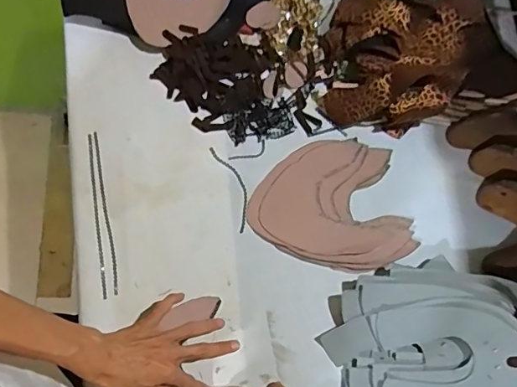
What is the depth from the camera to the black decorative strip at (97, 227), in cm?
65.7
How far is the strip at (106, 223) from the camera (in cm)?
65.7
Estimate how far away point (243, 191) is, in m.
0.670
